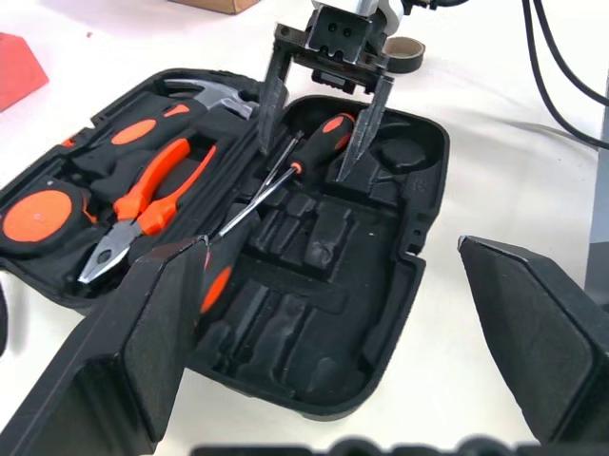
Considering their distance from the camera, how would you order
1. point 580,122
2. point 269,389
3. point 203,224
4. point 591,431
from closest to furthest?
point 591,431, point 269,389, point 203,224, point 580,122

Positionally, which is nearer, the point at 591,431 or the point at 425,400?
the point at 591,431

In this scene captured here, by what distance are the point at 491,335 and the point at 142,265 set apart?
3.09 inches

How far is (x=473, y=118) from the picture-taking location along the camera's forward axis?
35.2 centimetres

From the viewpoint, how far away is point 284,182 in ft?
0.898

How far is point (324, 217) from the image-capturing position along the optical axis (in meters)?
0.256

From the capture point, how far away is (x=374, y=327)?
20.6 cm

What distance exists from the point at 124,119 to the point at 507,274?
0.325 m

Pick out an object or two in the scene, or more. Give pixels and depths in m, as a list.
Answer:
- screwdriver [284,175]: 0.274 m

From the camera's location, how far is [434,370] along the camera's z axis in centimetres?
21.6

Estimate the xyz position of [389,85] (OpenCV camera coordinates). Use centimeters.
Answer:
(5.7, -9.8, 25.6)

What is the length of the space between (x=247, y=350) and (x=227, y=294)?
0.039 m

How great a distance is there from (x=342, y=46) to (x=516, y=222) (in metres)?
0.177

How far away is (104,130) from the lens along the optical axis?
0.992 feet

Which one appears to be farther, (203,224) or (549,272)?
(203,224)

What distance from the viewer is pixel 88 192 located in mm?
266

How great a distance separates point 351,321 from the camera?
0.727ft

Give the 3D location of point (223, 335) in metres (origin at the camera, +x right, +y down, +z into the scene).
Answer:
(-0.047, 0.060, 0.213)
